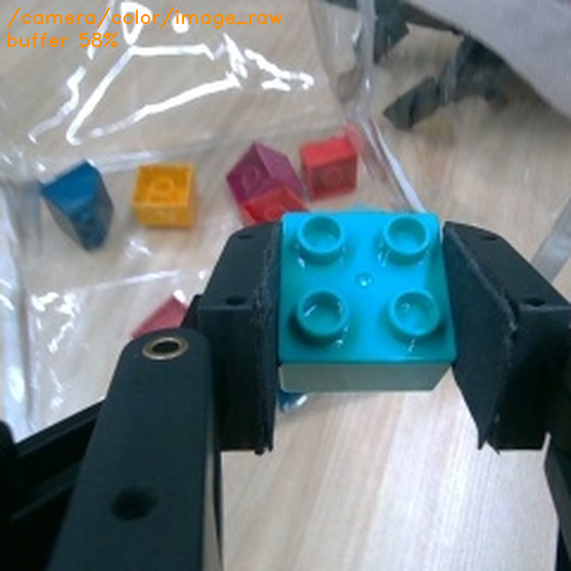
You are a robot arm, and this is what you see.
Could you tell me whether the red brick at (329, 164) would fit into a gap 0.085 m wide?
yes
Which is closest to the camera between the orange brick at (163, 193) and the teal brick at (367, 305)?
teal brick
